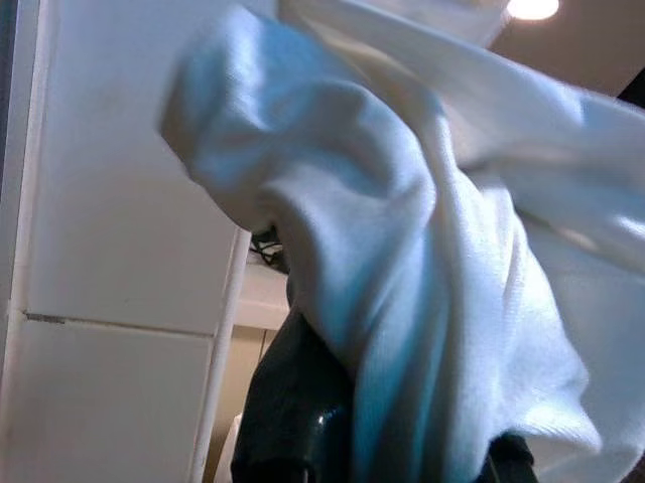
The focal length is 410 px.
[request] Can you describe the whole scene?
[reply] A crumpled piece of fabric hangs over dark, shiny gripper parts and spreads toward the right side of the view. To the left is a flat, pale panelled surface with a seam across it. A bright round light shines from above near the top right.
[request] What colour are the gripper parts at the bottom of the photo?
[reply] They are black.
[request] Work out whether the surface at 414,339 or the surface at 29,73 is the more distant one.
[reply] surface at 29,73
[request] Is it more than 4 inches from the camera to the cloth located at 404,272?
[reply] Nope.
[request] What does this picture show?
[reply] A draped, wrinkled piece of fabric fills much of a close-up indoor view, with dark gripper parts below it.
